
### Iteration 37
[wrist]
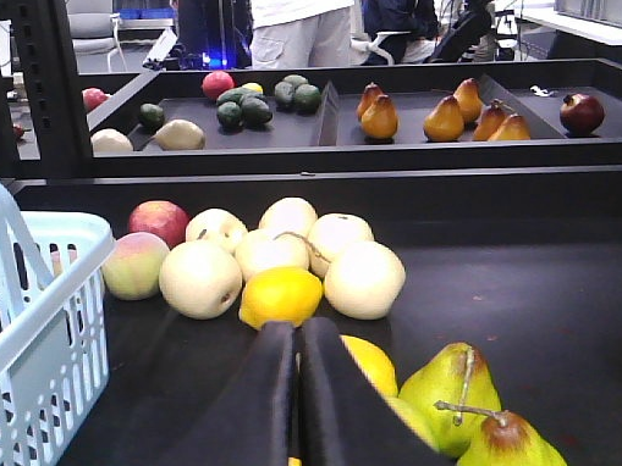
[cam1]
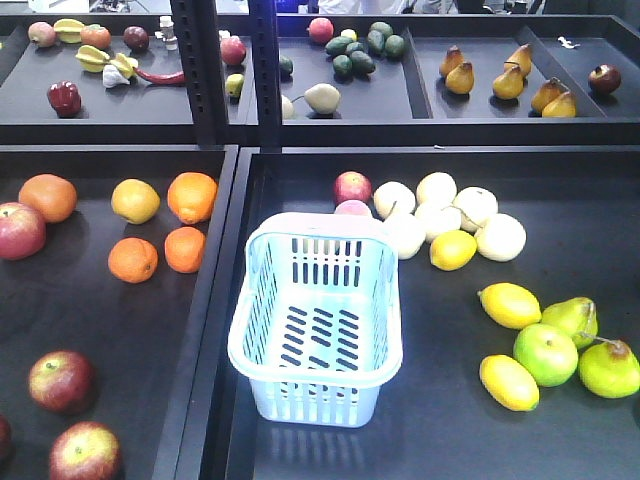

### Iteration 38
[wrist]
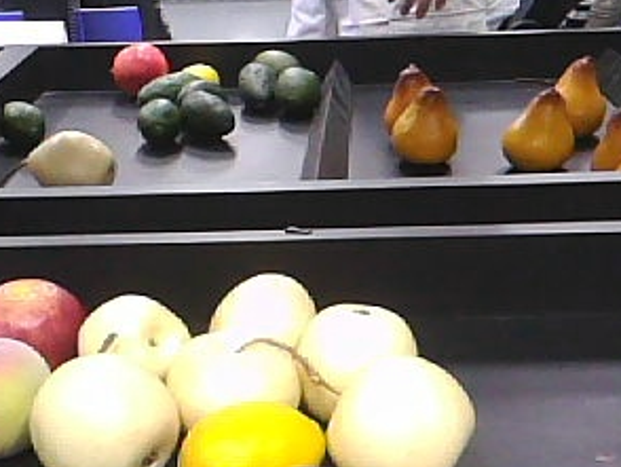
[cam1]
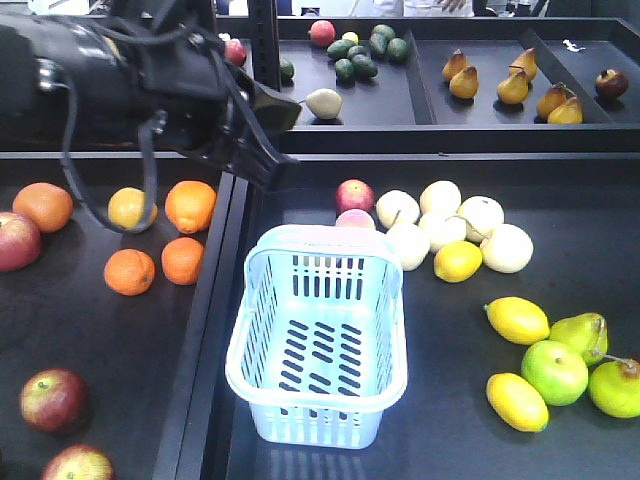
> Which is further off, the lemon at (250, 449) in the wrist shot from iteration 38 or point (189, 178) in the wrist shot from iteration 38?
point (189, 178) in the wrist shot from iteration 38
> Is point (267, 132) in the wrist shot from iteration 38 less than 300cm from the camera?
yes
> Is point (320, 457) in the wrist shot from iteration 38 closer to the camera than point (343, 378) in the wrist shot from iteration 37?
no
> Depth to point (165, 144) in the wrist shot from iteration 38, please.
131.2cm
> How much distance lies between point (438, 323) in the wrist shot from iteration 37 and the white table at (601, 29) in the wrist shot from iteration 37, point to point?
195.7cm
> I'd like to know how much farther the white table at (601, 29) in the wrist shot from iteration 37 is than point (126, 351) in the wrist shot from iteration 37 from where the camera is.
156.9cm
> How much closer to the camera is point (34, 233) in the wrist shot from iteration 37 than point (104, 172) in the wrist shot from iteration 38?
56.9cm
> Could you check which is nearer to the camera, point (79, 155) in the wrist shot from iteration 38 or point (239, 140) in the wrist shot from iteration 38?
point (79, 155) in the wrist shot from iteration 38
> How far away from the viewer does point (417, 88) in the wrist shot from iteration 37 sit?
160.6cm
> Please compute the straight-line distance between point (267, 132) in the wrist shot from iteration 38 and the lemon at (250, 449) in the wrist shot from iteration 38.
84.8cm
